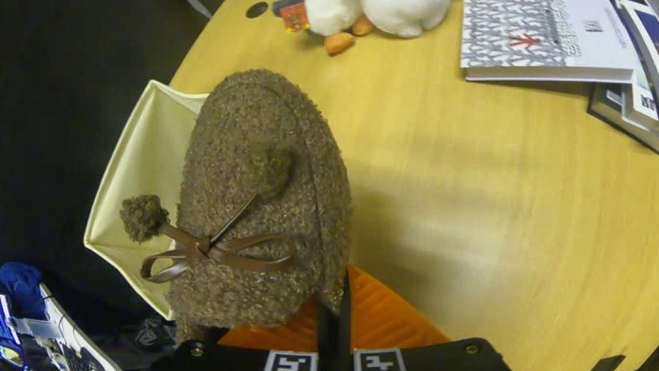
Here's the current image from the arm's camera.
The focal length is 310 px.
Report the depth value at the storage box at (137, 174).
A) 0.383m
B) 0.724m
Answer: A
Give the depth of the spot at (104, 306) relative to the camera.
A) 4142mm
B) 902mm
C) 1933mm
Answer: B
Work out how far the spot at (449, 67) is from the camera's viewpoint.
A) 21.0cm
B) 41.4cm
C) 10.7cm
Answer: B
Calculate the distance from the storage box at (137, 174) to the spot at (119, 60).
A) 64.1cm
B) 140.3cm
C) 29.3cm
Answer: A
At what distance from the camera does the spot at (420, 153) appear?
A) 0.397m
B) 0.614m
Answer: A
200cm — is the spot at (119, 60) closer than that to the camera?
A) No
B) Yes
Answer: B
